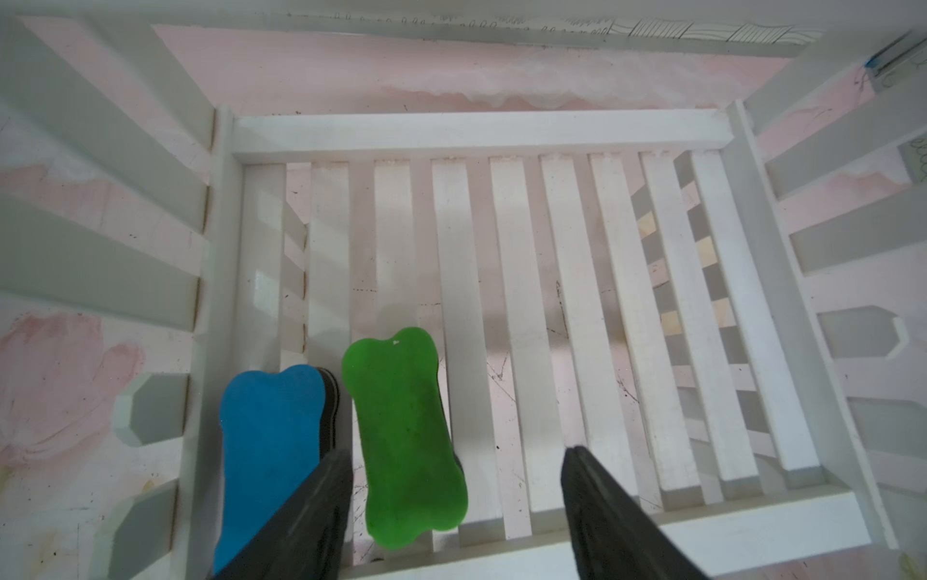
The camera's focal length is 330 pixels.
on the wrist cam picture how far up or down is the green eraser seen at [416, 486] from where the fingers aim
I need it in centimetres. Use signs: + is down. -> 2.8
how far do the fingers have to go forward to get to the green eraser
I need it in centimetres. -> 1.3
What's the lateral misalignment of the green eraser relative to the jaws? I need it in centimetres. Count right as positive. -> -1.5
